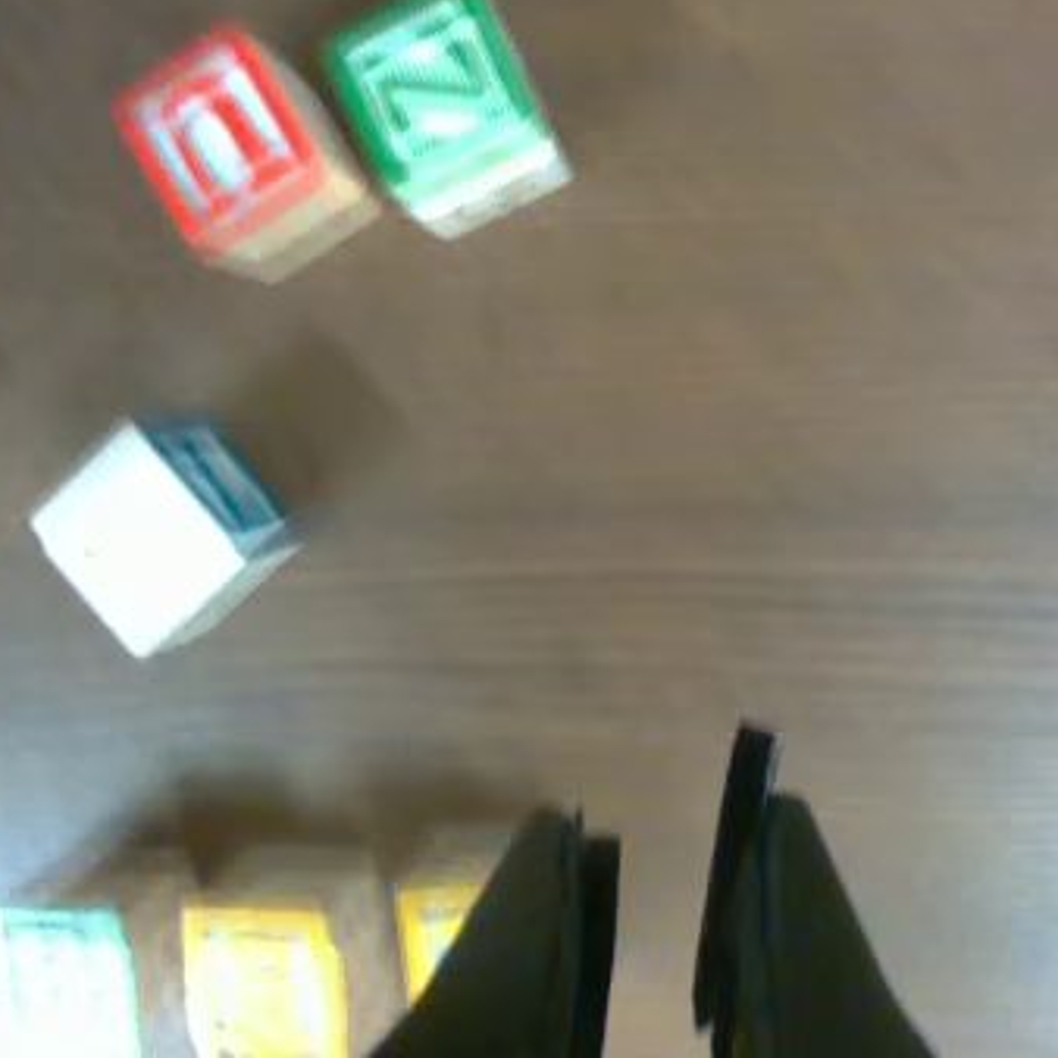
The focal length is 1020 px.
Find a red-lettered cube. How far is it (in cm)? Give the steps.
Pixel: (230, 136)
Endpoints: (179, 56), (308, 259)
Span in pixels = √((308 - 179)² + (259 - 56)²) = 241 px
Physical span ≈ 4.7 cm
Distance = focal length × physical span / span in pixels = 1020 × 4.7 / 241 = 19.9 cm
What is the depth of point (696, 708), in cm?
21.8
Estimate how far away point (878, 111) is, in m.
0.204
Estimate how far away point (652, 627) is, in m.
0.218
